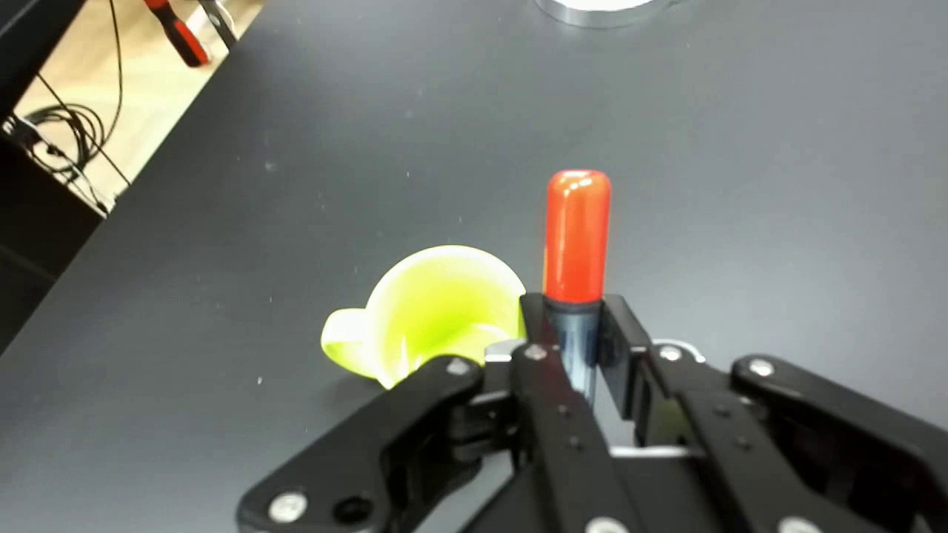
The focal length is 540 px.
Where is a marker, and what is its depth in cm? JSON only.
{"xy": [581, 187], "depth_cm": 15.1}
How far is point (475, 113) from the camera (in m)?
0.468
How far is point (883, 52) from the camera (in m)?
0.450
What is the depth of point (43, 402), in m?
0.380
